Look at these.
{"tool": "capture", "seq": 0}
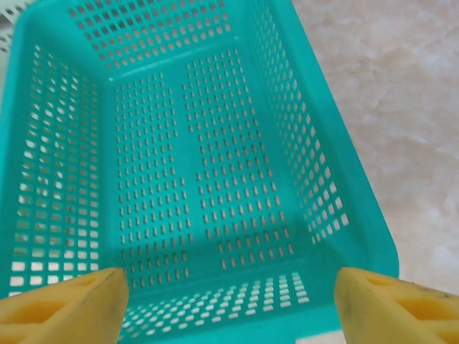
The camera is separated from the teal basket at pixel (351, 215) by 159 millimeters.
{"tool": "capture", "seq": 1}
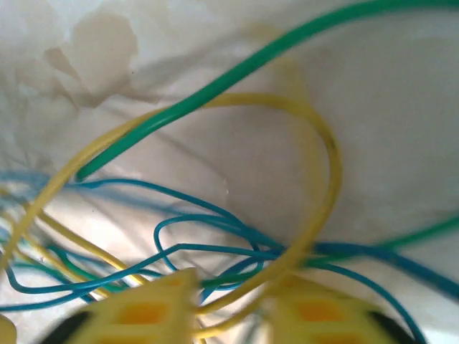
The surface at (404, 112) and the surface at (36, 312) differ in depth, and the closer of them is the surface at (404, 112).
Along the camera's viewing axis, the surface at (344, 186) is 74 millimeters out.
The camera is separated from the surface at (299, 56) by 65 millimeters.
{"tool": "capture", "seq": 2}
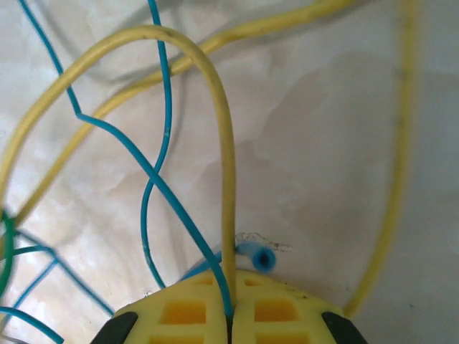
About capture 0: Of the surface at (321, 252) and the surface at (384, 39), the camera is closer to the surface at (321, 252).
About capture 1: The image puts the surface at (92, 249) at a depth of 133 millimeters.
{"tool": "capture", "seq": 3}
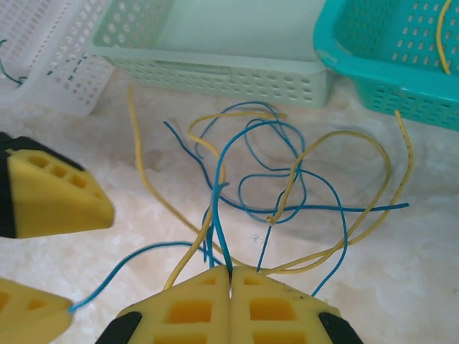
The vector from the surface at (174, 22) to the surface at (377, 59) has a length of 262 millimeters.
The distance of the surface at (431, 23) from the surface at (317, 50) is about 174 millimeters.
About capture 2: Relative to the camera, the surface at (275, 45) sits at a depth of 68 millimeters.
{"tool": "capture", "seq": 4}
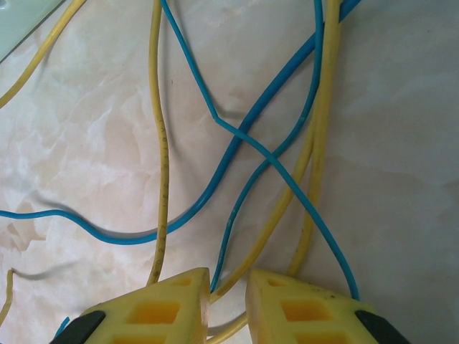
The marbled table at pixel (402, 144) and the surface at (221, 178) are 54 millimeters apart.
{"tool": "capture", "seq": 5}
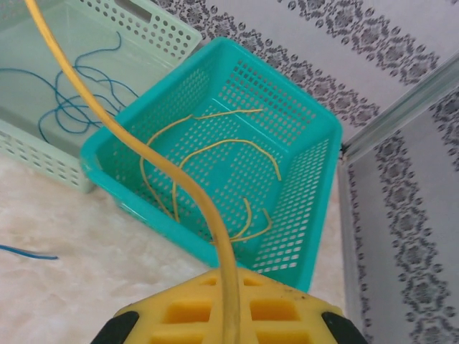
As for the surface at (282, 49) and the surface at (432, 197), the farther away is the surface at (282, 49).
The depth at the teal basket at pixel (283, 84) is 481 millimeters.
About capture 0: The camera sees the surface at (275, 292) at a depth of 189 millimeters.
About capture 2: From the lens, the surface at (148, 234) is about 100 millimeters away.
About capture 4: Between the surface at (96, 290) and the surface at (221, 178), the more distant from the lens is the surface at (96, 290).
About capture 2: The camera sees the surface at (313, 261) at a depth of 79 millimeters.
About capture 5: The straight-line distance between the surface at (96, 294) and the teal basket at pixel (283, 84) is 409 millimeters.
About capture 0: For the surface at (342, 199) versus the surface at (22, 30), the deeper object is the surface at (22, 30).
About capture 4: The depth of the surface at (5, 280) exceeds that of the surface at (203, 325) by 113 millimeters.
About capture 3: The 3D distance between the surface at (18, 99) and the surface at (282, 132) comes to 260 millimeters.
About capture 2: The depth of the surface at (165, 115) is 83 millimeters.
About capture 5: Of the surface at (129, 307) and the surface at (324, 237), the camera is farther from the surface at (324, 237).
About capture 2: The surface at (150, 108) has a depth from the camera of 86 millimeters.
